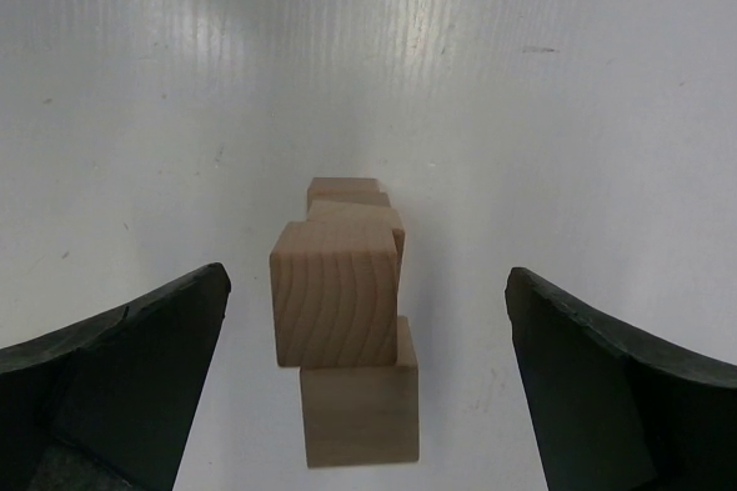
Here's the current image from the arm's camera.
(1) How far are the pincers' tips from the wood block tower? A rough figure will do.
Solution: about 4 cm
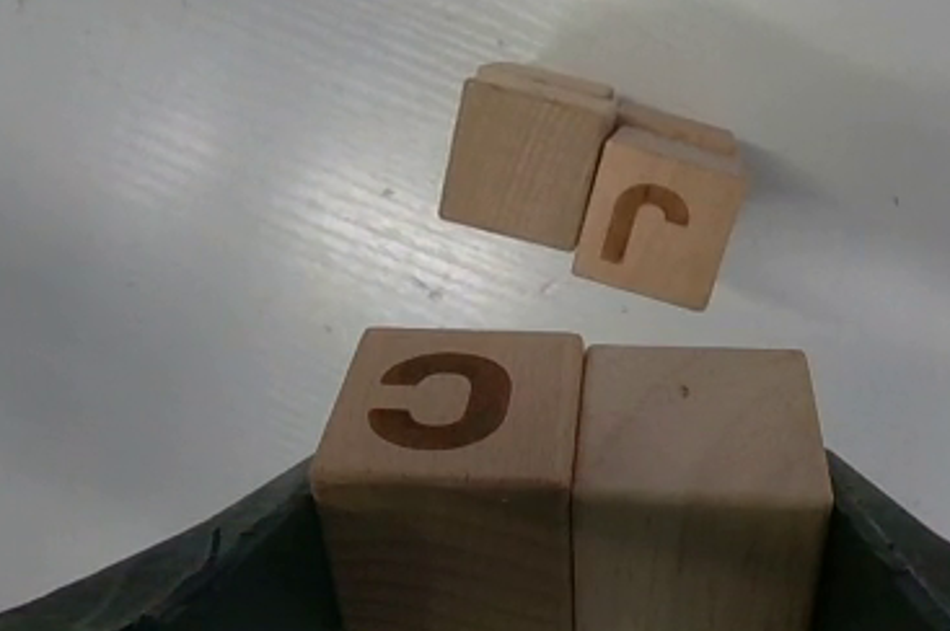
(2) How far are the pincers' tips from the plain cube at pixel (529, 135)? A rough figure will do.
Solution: about 8 cm
